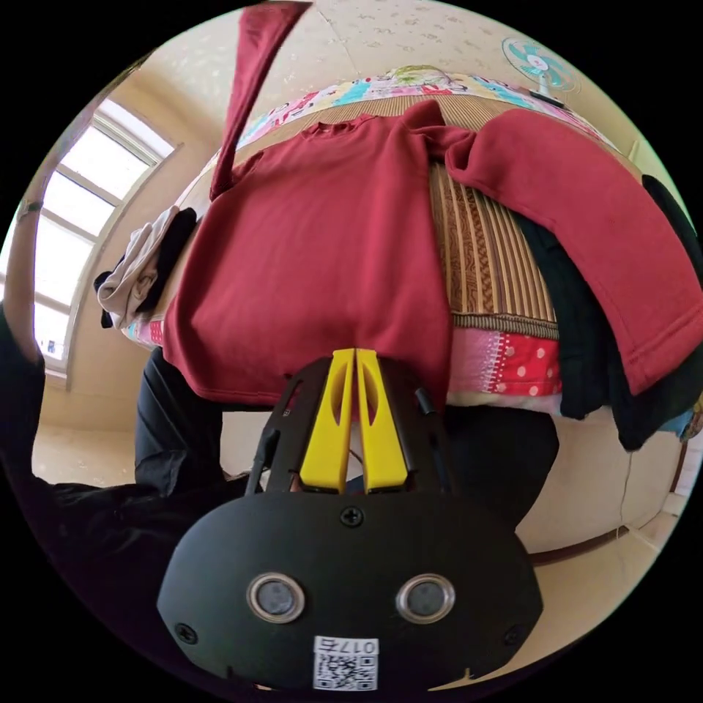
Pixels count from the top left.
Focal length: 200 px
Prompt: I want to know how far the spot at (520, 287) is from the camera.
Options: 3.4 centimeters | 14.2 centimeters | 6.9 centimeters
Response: 14.2 centimeters

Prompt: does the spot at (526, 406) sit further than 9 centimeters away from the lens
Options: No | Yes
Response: Yes

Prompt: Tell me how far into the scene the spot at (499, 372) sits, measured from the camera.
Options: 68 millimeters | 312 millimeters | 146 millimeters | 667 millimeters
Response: 146 millimeters

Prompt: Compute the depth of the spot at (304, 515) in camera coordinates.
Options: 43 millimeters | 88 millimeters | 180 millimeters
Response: 43 millimeters

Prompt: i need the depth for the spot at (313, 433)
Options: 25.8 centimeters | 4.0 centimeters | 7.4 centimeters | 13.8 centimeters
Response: 7.4 centimeters

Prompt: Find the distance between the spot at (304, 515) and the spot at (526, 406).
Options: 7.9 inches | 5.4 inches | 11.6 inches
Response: 7.9 inches

